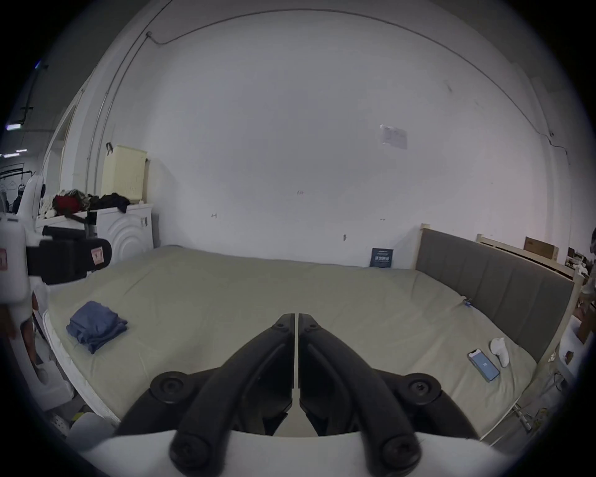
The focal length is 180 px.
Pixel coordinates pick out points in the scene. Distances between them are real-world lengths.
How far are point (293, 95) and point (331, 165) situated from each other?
629 mm

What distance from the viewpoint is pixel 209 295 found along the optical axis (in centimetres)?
61.9

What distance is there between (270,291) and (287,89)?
1.38 metres

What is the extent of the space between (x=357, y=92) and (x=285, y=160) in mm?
806

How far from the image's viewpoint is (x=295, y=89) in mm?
1014

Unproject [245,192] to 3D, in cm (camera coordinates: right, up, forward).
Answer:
(-37.5, 32.7, 118.7)

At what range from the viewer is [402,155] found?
106.4 centimetres

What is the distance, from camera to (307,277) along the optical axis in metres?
0.91

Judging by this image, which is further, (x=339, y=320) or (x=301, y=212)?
(x=301, y=212)

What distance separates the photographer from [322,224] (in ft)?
3.93

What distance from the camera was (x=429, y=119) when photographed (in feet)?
3.19

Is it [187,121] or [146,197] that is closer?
[187,121]

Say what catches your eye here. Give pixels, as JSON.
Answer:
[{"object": "phone", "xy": [483, 364]}, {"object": "grey headboard", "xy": [493, 291]}]

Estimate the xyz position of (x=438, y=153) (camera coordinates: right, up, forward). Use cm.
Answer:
(114.7, 69.7, 102.8)

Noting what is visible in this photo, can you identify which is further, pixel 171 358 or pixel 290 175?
pixel 290 175

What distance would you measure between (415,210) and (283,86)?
1.39 meters

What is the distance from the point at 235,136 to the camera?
1111mm

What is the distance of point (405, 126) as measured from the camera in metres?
1.01
